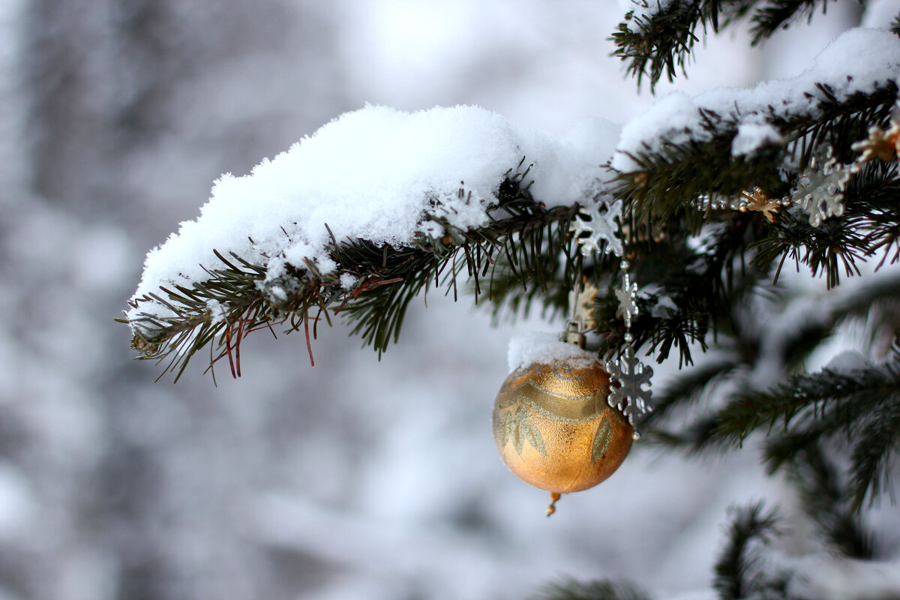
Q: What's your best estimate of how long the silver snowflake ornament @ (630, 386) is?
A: 4.0 cm.
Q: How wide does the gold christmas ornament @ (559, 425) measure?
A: 6.0 cm.
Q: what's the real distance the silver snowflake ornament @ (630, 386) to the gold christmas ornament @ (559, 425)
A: 3.6 cm.
